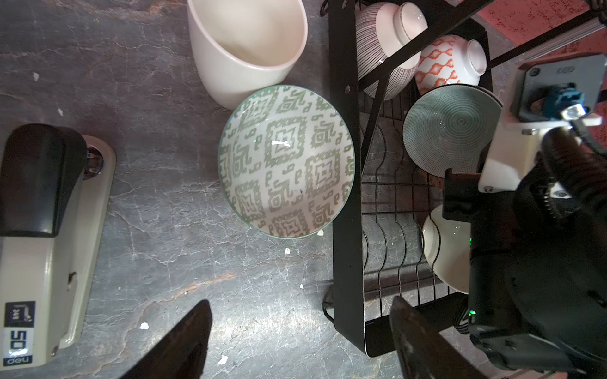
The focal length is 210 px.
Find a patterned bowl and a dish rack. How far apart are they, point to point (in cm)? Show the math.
Patterned bowl: at (285, 161), depth ≈ 22.4 cm
Dish rack: at (357, 297), depth ≈ 20.4 cm
Offset across the image ≈ 14.3 cm
Depth offset = 22.4 - 20.4 = 2.0 cm
Straight-line distance = sqrt(offset across the image^2 + depth offset^2) = sqrt(14.3^2 + 2.0^2) = 14.4 cm
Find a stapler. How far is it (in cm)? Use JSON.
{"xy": [58, 165], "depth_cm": 12.9}
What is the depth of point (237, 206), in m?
0.165
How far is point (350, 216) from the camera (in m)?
0.218
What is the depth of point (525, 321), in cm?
12.1
